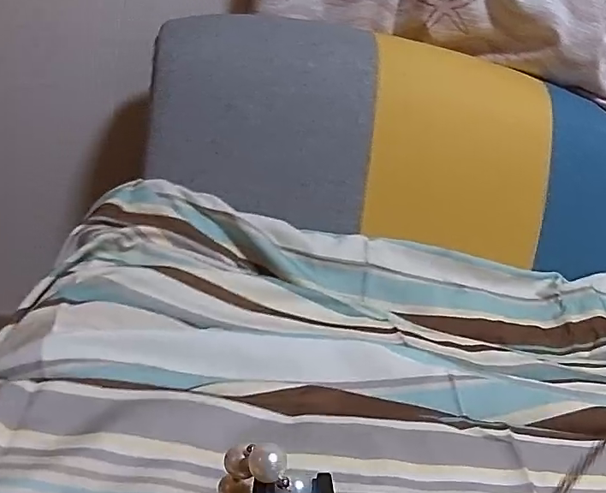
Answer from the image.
camera depth of the surface at (x=30, y=302) = 22.6 in.
the surface at (x=436, y=275) distance to camera = 37.4 in.
camera depth of the surface at (x=489, y=394) = 20.8 in.
